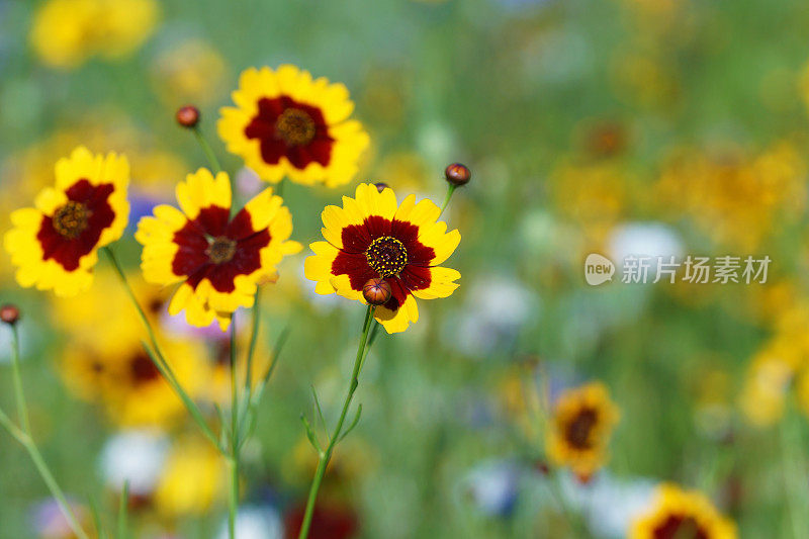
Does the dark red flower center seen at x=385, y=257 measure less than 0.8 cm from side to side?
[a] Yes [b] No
b
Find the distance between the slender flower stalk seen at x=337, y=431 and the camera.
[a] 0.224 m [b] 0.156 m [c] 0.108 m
a
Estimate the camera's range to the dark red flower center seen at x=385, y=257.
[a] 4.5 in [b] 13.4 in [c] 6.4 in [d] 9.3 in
d
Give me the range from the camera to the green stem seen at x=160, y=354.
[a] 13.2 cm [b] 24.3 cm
b
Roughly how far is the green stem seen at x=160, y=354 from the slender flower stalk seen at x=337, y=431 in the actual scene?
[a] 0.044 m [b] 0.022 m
a
